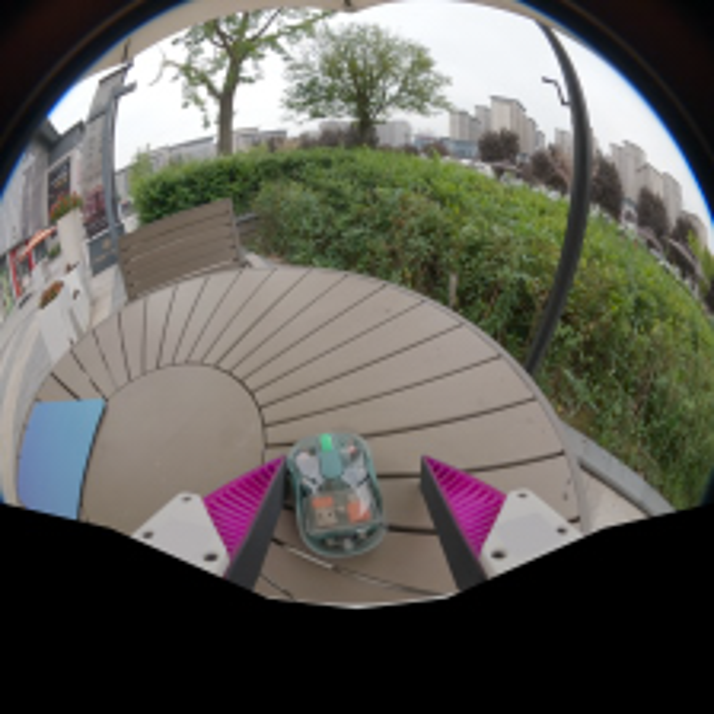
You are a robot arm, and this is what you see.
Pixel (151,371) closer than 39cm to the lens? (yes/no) Yes.
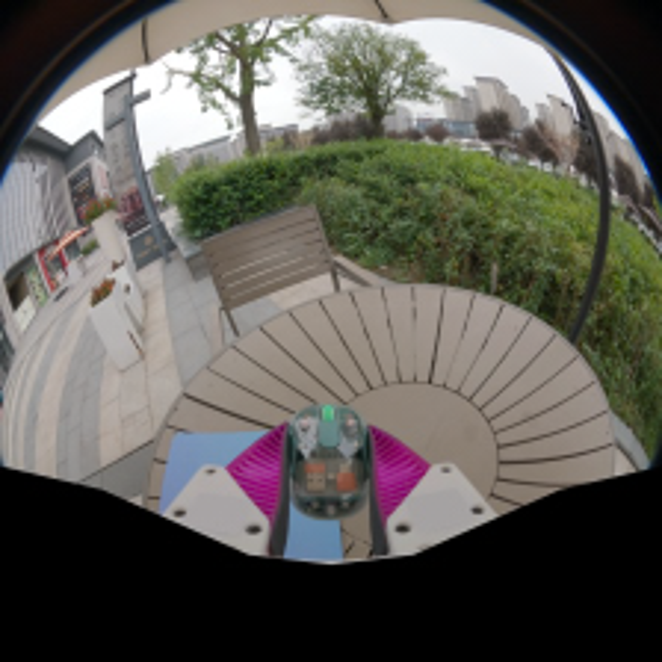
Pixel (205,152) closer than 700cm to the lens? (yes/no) Yes.
